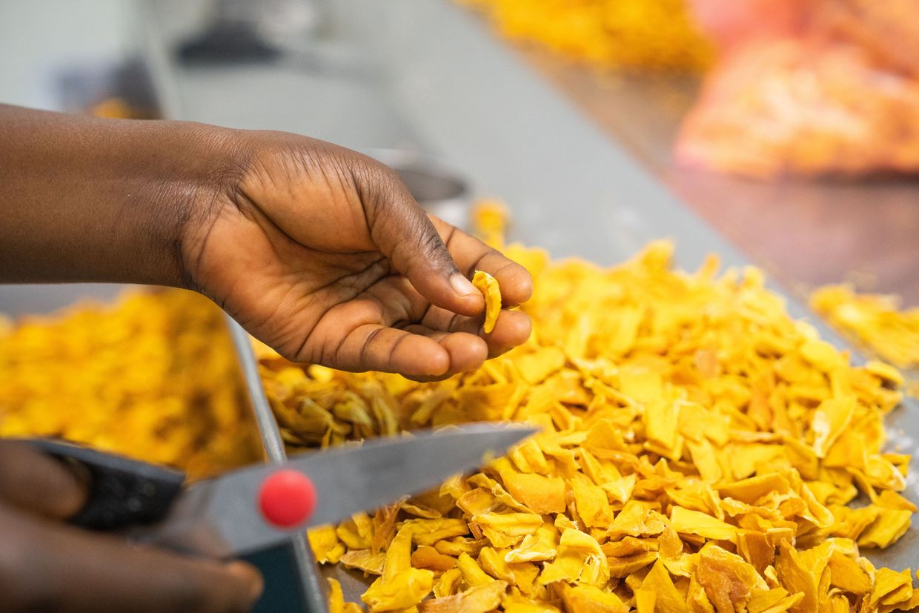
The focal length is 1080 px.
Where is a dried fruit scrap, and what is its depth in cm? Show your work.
Position in the image: (490, 298)
Opposite edges: (482, 270), (493, 329)
Span in the image = sqrt((493 - 482)**2 + (329 - 270)**2) = 60 px
True span ~ 2.7 cm
Distance = focal length * true span / span in the image = 1080 * 2.7 / 60 = 48.6 cm
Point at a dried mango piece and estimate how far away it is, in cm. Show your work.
Position in the image: (577, 560)
Opposite edges: (543, 566), (605, 557)
Span in the image = sqrt((605 - 543)**2 + (566 - 557)**2) = 63 px
True span ~ 2.8 cm
Distance = focal length * true span / span in the image = 1080 * 2.8 / 63 = 48.0 cm
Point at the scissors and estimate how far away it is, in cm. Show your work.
Position in the image: (271, 490)
Opposite edges: (73, 519), (536, 431)
Span in the image = sqrt((536 - 73)**2 + (519 - 431)**2) = 471 px
True span ~ 18.0 cm
Distance = focal length * true span / span in the image = 1080 * 18.0 / 471 = 41.3 cm
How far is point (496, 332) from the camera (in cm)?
49.3
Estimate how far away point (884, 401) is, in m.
0.576
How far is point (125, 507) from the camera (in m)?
0.407
